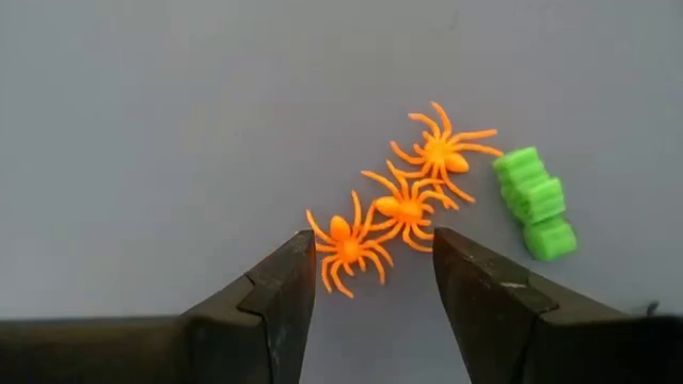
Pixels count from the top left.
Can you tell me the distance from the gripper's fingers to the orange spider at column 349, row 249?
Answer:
11 millimetres
